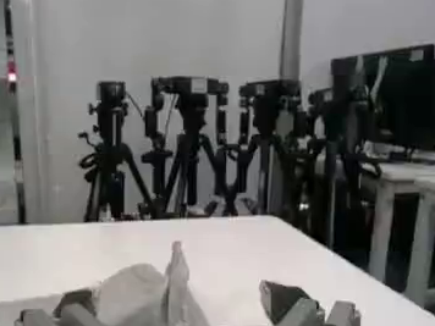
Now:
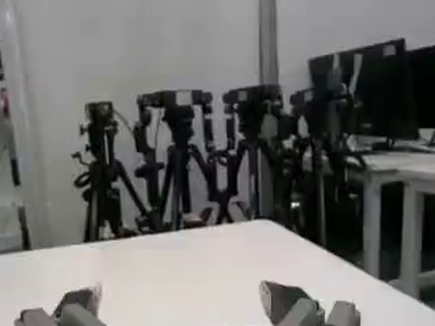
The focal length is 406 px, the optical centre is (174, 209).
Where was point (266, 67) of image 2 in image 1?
[287, 62]
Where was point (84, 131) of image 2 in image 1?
[93, 110]
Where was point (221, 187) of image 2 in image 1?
[229, 182]
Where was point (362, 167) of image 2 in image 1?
[377, 175]
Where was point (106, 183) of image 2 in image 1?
[111, 166]
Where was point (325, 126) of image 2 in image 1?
[343, 129]
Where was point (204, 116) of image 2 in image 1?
[218, 107]
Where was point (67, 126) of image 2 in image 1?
[76, 104]
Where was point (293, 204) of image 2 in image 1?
[302, 206]
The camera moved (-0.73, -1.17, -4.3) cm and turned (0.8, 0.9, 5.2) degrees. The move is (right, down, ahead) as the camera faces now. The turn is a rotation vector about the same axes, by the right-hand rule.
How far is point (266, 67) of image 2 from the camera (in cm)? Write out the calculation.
Same point in image 1: (287, 62)
Lens distortion: small
Without the rotation = (287, 62) rotated by (-0.8, -0.9, -5.2) degrees = (266, 60)
Parallax in y = 60 − 67 = -7 px, too small to triangulate
Depth ≈ 183.5 cm
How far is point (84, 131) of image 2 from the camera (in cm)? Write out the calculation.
Same point in image 1: (93, 110)
Lens distortion: small
Without the rotation = (93, 110) rotated by (-0.8, -0.9, -5.2) degrees = (78, 124)
Parallax in y = 124 − 131 = -7 px, too small to triangulate
Depth ≈ 126.8 cm
